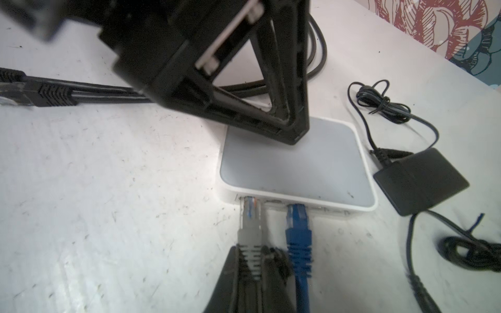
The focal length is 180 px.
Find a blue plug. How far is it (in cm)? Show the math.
Pixel: (298, 234)
Edge pixels: (290, 260), (311, 257)
Size in pixels = sqrt((311 - 290)^2 + (260 - 257)^2) = 21 px
Actual size: about 1.1 cm
Depth = focal length * actual size / size in pixels = 180 * 1.1 / 21 = 9.4 cm
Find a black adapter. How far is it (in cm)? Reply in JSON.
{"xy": [420, 180], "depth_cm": 12.3}
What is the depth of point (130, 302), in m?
0.082
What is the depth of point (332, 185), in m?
0.110
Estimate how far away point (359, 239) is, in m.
0.119
